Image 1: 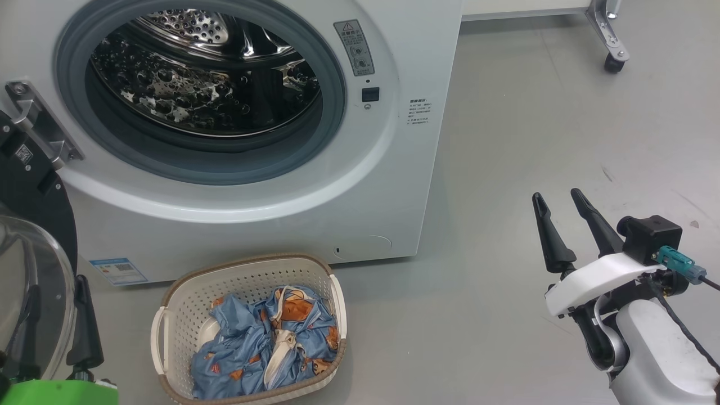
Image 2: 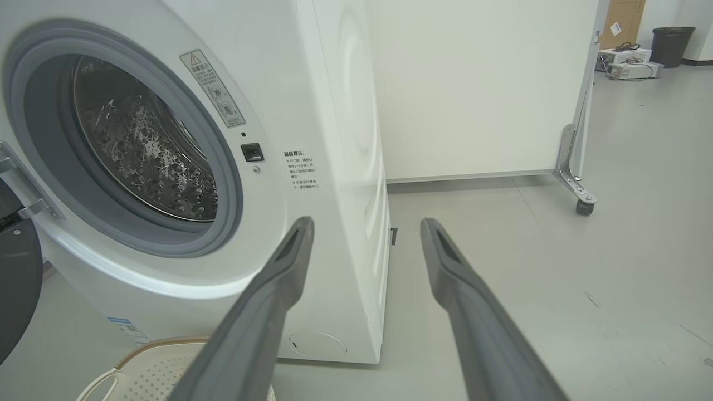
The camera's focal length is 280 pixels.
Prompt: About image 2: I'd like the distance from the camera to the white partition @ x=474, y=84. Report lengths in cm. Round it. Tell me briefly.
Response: Around 78 cm.

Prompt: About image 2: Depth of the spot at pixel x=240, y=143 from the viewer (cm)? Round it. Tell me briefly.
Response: 30 cm.

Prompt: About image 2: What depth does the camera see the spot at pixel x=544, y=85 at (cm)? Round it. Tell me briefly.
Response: Depth: 76 cm.

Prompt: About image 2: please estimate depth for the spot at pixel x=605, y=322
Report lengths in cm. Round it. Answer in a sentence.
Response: I'd say 52 cm.

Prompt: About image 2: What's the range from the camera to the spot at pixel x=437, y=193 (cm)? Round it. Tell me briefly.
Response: Maybe 101 cm.

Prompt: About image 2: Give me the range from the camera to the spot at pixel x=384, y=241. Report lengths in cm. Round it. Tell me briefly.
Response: About 67 cm.

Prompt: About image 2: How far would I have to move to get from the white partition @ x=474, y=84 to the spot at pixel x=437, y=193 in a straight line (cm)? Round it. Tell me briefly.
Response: About 39 cm, straight-line.

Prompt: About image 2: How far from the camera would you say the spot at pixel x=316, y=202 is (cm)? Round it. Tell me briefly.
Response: 31 cm, roughly.

